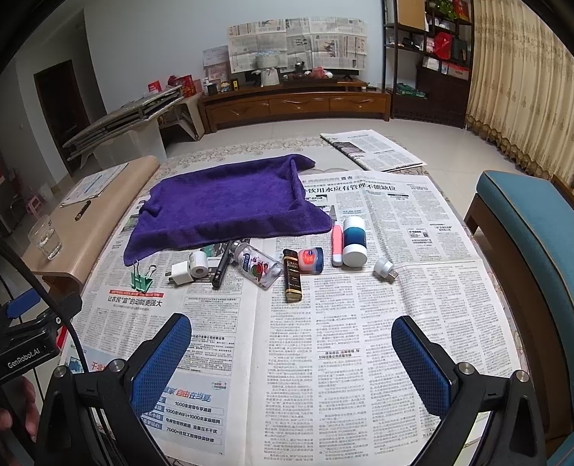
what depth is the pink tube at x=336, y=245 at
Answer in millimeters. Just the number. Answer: 353
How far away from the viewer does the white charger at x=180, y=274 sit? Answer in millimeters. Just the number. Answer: 327
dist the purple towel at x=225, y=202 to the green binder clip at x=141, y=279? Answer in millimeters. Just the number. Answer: 229
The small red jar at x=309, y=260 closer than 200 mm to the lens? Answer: nope
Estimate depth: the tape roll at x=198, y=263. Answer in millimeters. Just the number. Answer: 335
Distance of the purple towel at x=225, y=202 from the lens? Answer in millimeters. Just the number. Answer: 475
